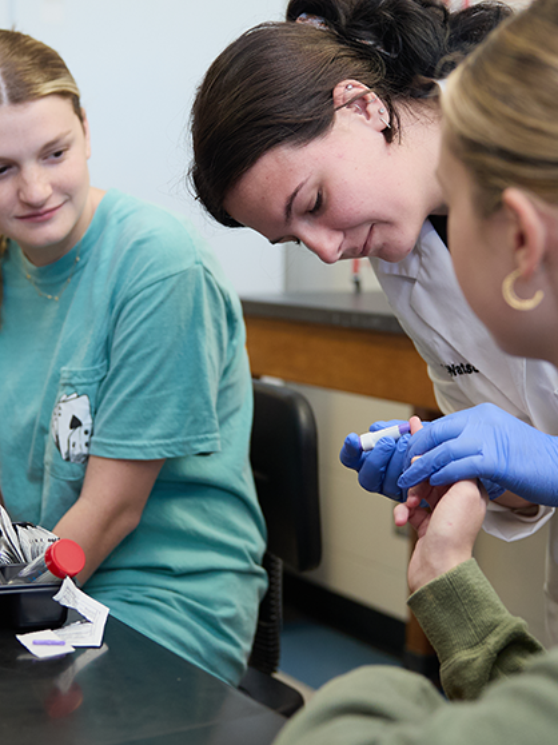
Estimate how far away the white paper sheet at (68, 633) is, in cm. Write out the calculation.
Edges: (89, 596), (38, 657)
True size ≈ 6.5 cm
Apparent size = √((89 − 38)² + (657 − 596)²) = 80 px
Focal length ≈ 1090 px
Distance = focal length × true size / apparent size = 1090 × 6.5 / 80 = 88.6 cm
